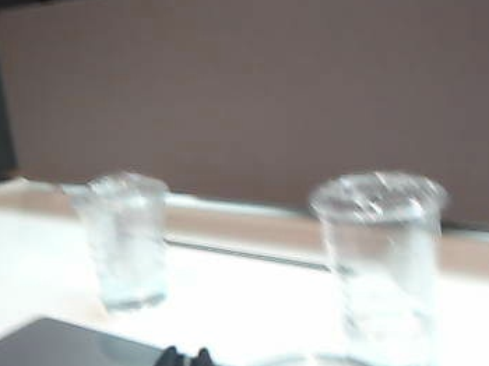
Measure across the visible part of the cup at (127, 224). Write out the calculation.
True size ≈ 13.7 cm
Edge pixels: (112, 175), (153, 303)
Size in the image = √((153 − 112)² + (303 − 175)²) = 134 px
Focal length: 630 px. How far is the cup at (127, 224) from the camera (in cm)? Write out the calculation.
Depth = focal length × true size / size in the image = 630 × 13.7 / 134 = 64.4 cm
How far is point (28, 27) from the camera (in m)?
1.09
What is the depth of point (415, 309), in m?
0.44
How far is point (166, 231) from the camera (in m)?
0.88
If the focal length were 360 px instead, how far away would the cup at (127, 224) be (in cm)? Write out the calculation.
Depth = focal length × true size / size in the image = 360 × 13.7 / 134 = 36.8 cm
